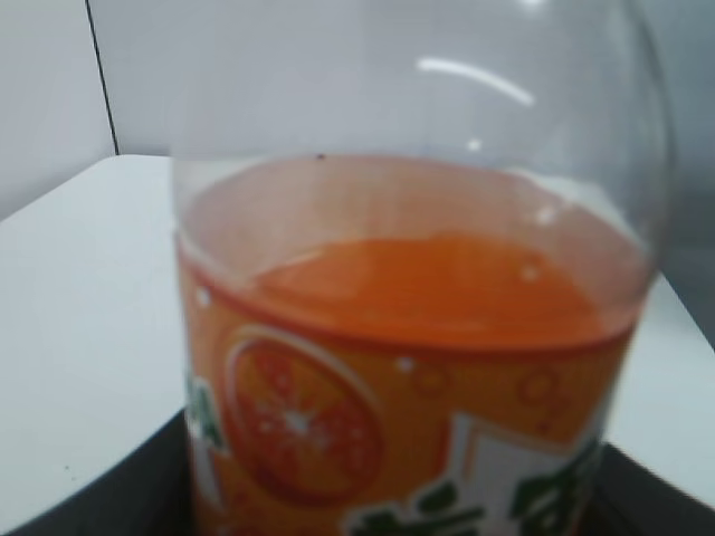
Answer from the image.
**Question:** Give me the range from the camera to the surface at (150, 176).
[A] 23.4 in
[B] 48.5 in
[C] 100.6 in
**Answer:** [A]

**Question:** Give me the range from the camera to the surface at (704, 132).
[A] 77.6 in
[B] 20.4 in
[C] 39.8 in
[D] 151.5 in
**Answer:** [B]

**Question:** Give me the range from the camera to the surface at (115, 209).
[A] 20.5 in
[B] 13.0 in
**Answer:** [A]

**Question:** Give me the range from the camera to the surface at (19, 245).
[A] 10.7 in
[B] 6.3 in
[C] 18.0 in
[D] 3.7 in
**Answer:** [C]

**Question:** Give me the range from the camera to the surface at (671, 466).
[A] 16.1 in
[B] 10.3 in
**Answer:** [B]

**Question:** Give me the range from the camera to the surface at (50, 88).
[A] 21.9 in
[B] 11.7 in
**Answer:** [A]

